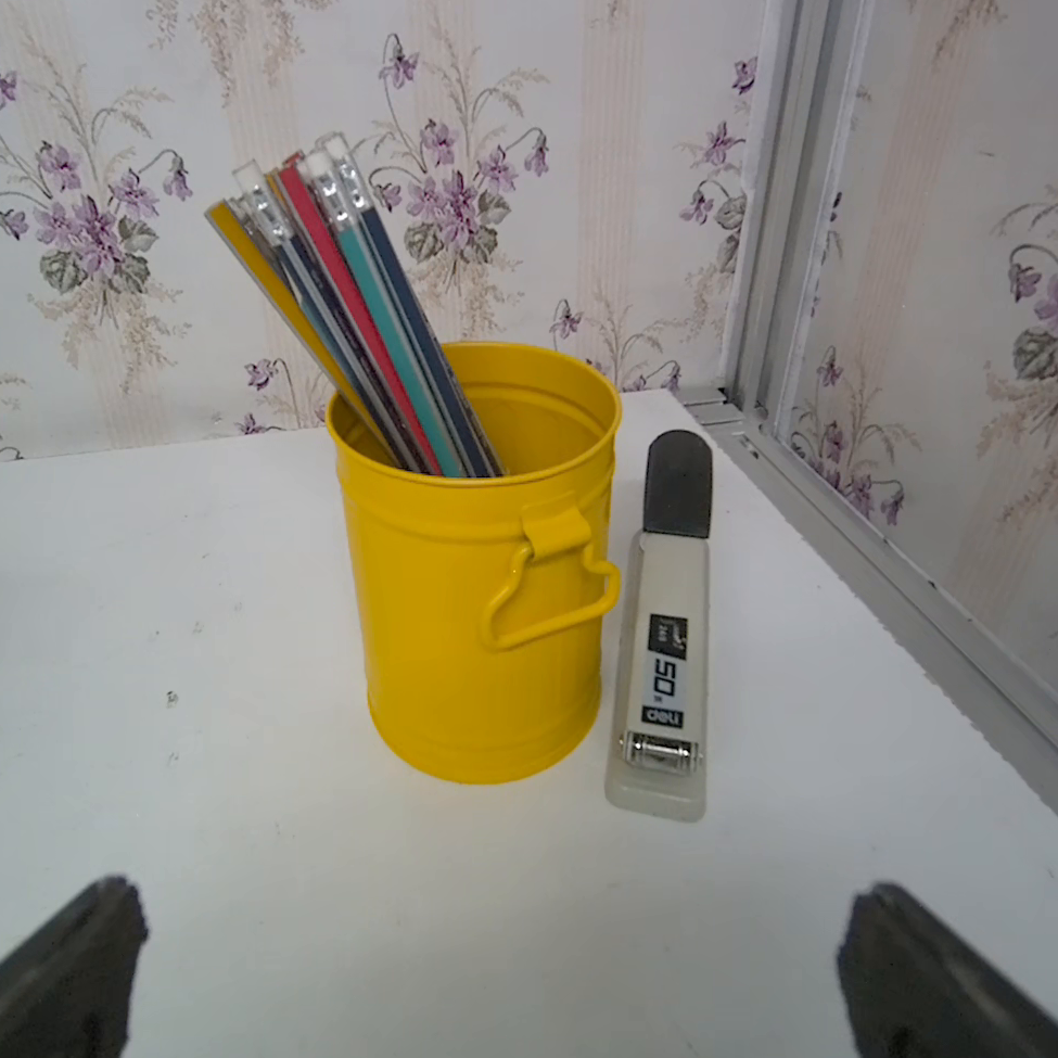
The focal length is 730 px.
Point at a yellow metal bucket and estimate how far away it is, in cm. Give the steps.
Position in the image: (483, 560)
Endpoints: (353, 563), (609, 563)
Apparent size = 609 - 353 = 256 px
Actual size ~ 8.1 cm
Depth = focal length * actual size / apparent size = 730 * 8.1 / 256 = 23.1 cm
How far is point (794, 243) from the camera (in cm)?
50.4
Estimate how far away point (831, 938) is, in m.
0.214
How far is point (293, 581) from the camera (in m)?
0.352
